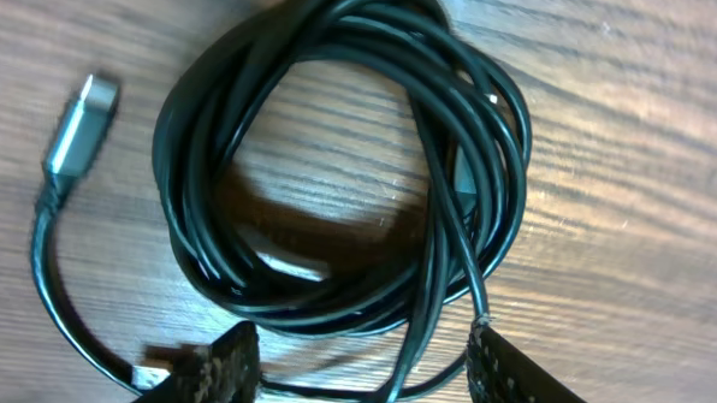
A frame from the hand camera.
Question: I'd like to know how much farther the point at (649, 321) is than the point at (408, 155) from where the camera is. In centimetres, please.
Answer: 4.7 cm.

Question: Camera distance of the point at (45, 250) in centimetres?
Answer: 12.7 cm.

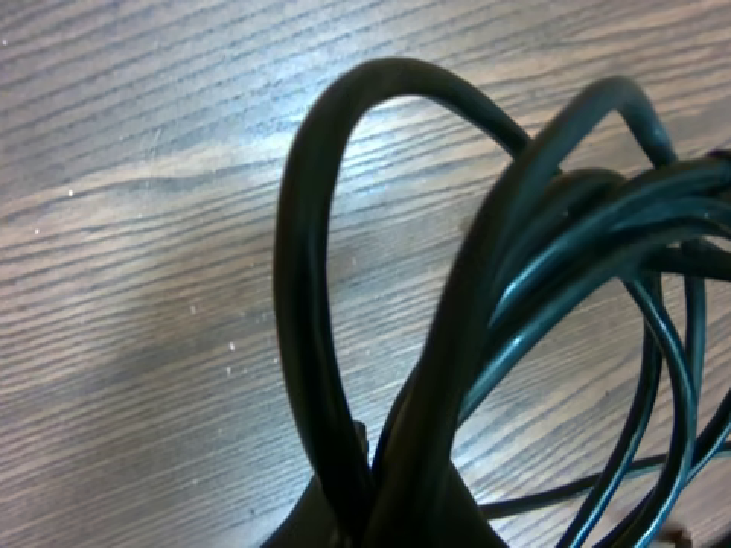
Question: Camera distance of the point at (223, 133) in centimetres?
Answer: 21.0 cm.

